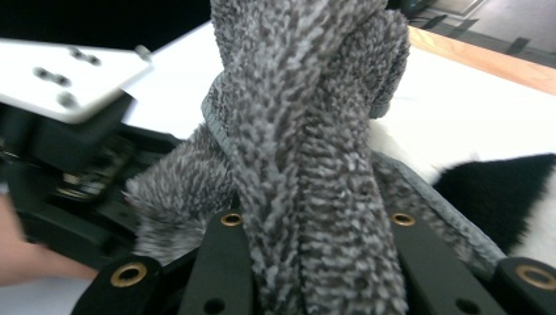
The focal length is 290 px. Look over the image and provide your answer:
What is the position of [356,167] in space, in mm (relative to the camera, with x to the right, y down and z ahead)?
(19, 2, 67)

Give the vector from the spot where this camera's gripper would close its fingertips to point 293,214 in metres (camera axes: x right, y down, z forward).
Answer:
(-0.005, 0.004, -0.049)

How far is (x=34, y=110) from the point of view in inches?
4.07

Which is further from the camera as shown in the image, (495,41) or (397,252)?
(495,41)

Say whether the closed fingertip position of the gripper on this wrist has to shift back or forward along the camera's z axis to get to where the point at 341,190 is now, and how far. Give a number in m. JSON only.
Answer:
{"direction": "back", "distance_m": 0.048}

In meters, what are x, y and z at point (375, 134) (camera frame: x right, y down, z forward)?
(0.095, -0.023, 0.272)

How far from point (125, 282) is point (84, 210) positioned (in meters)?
0.093

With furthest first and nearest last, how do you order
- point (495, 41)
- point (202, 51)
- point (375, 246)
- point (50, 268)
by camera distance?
point (495, 41), point (202, 51), point (50, 268), point (375, 246)

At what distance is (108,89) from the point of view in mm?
119

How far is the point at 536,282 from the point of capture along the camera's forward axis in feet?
0.204

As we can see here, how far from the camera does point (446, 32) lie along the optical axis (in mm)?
1360

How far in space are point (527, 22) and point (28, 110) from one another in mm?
1822

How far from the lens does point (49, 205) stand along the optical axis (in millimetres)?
128

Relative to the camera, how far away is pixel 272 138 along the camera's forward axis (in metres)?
0.062

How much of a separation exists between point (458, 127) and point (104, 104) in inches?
10.94

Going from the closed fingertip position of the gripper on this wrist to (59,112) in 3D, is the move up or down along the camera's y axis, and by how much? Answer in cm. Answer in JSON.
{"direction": "up", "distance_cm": 2.5}

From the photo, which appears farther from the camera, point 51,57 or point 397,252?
point 51,57

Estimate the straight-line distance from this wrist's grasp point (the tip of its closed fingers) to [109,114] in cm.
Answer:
9.0

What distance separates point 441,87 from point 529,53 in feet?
4.315

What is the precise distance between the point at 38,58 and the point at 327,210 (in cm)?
12.7

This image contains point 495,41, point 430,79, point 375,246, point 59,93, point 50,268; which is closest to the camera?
point 375,246

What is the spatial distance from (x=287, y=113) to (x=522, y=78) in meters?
0.359

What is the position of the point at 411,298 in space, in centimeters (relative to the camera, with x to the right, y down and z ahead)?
(2.9, 3.0, 6.0)

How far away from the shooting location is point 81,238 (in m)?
0.127

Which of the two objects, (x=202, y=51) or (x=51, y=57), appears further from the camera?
(x=202, y=51)

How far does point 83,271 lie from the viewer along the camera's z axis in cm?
15.3

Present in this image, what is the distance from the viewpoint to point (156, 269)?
2.58 inches
